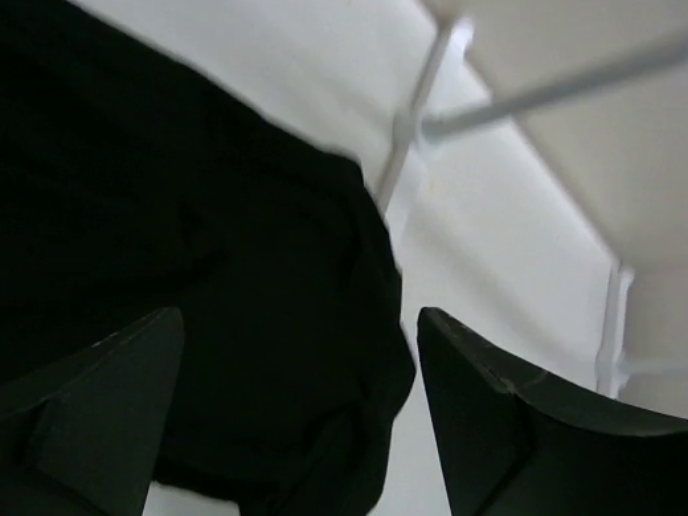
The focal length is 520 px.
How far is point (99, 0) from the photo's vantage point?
0.347 meters

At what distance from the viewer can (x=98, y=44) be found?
0.301 metres

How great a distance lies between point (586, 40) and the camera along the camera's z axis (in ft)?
2.021

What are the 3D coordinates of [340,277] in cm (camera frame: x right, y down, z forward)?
(-0.3, 1.4, 36.9)

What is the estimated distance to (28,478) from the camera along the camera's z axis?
0.224 ft

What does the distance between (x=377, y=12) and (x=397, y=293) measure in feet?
1.077

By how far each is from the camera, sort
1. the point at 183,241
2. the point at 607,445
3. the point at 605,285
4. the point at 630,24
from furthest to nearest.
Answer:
1. the point at 605,285
2. the point at 630,24
3. the point at 183,241
4. the point at 607,445

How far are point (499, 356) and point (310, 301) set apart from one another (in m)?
0.267

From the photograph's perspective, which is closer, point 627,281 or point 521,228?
point 521,228

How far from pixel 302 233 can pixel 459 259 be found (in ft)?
0.941

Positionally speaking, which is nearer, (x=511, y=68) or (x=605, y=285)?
(x=511, y=68)

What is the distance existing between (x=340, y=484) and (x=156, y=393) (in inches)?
10.38

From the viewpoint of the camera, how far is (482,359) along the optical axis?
0.337 feet

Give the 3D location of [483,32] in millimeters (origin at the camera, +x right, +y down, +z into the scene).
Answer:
(172, -278, 642)

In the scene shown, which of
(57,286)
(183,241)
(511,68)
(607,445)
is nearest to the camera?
(607,445)

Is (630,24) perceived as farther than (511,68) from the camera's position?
No

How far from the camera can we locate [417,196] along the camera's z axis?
56.1 centimetres

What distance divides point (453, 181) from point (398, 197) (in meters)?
0.128

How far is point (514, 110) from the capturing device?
1.563ft

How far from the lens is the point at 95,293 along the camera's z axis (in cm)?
27.2

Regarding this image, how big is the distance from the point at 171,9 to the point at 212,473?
32.9 cm

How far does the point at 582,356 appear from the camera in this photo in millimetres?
787

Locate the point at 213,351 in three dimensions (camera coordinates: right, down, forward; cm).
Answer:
(-8.0, 5.7, 31.5)
